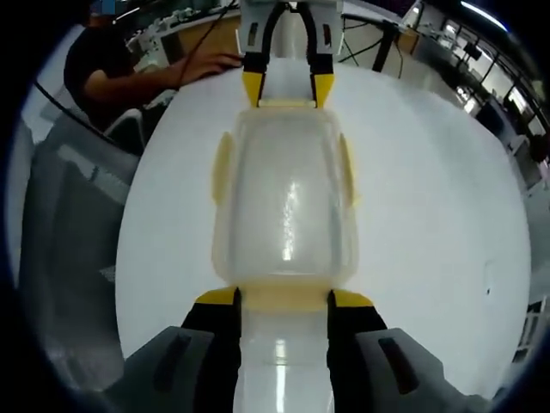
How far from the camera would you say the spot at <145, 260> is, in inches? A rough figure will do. ~6 inches.
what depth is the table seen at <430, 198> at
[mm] ~187 millimetres.
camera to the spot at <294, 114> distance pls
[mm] ~176 millimetres.
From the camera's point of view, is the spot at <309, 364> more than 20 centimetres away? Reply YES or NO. NO.
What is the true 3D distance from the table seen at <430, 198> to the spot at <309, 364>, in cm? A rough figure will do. ~25 centimetres.
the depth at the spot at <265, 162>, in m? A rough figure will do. ~0.15 metres.
